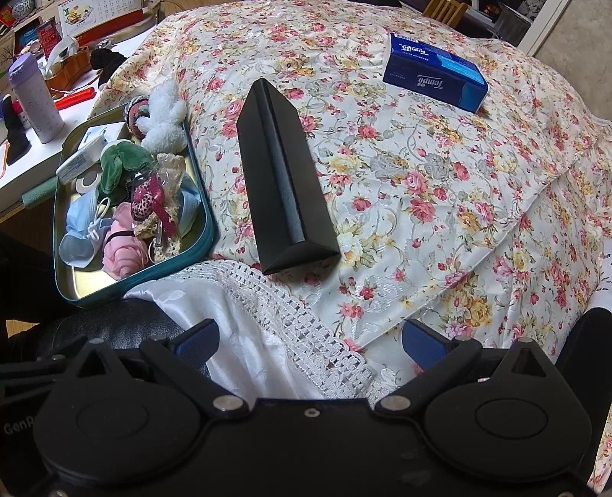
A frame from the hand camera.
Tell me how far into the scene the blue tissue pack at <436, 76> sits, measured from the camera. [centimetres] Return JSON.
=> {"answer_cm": 31.5}
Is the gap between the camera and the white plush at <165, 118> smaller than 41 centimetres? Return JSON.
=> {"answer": true}
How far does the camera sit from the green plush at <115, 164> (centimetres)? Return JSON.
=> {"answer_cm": 25.7}
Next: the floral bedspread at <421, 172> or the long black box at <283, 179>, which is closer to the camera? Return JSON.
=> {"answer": "long black box"}
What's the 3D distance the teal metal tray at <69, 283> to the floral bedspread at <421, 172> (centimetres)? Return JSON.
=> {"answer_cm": 41.0}
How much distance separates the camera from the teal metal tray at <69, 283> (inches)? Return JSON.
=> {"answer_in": 9.4}
